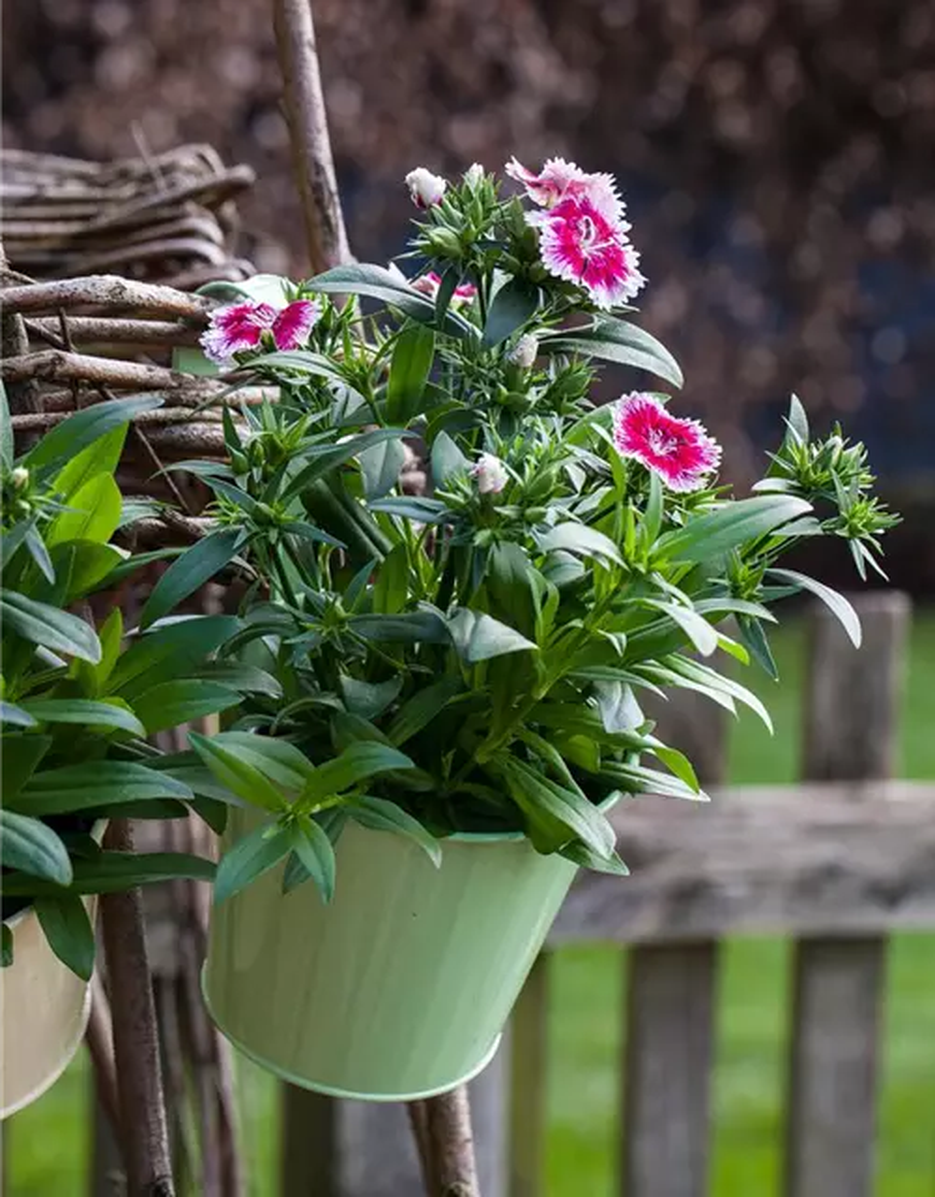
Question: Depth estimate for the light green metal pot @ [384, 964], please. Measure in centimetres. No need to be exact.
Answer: 85

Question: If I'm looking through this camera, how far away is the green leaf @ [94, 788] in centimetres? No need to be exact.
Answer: 80

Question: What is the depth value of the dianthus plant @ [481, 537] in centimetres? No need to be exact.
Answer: 78

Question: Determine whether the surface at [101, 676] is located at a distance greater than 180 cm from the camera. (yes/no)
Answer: no

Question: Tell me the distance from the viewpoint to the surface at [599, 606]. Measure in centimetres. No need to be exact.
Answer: 81

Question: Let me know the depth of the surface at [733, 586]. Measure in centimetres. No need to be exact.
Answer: 85

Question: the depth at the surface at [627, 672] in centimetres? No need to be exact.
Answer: 82

